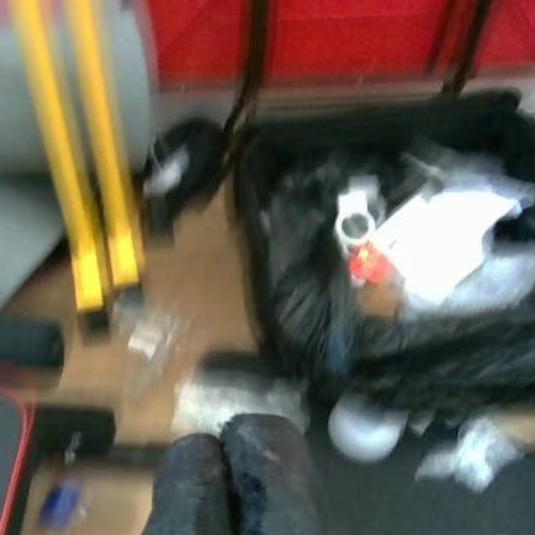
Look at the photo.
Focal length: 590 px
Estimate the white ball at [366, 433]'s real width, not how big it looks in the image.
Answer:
Approximately 10.8 cm.
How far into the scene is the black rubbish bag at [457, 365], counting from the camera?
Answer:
Around 85.7 cm.
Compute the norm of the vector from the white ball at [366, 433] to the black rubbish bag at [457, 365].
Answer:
Around 16.4 cm.
